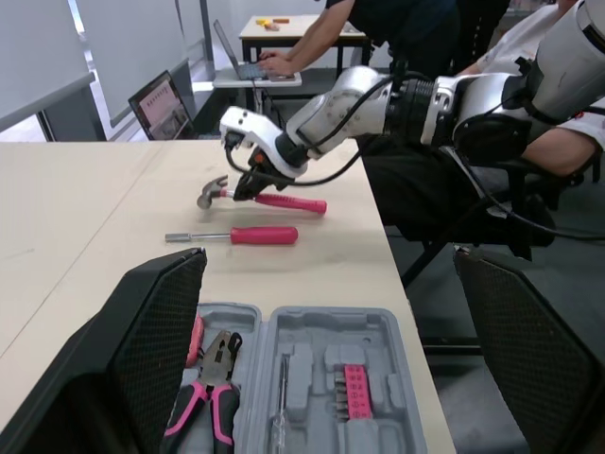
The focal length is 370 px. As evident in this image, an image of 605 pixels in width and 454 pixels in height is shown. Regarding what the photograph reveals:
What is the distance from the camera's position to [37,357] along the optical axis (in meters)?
0.343

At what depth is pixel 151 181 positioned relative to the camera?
2.072 ft

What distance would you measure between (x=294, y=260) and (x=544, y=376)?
388 millimetres

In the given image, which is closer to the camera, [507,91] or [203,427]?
[203,427]

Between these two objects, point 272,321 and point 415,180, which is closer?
point 272,321

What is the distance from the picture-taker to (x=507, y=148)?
0.355m

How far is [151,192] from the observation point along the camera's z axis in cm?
59.9

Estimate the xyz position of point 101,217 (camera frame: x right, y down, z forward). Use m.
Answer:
(-0.293, -0.016, 0.541)

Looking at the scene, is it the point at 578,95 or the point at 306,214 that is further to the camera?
the point at 306,214

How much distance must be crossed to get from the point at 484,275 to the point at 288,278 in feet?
1.138

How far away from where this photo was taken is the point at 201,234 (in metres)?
0.499

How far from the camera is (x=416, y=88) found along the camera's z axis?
37.5 centimetres

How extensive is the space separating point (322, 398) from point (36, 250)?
41.8 cm

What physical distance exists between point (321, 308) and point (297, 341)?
0.038 metres

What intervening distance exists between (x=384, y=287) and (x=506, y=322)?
34.2cm

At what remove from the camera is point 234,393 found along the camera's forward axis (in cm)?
28.8

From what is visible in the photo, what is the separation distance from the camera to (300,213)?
0.534 meters

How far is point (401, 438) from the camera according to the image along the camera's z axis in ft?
0.869

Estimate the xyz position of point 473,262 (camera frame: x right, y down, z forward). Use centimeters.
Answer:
(4.3, 0.9, 9.4)

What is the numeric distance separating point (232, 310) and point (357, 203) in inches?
10.69

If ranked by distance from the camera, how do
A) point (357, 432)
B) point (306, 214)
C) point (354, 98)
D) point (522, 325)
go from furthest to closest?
point (306, 214) → point (354, 98) → point (357, 432) → point (522, 325)

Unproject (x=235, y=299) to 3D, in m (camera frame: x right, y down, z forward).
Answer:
(-0.071, 0.076, 0.399)

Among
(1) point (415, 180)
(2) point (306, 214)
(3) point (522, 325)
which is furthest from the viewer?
(1) point (415, 180)
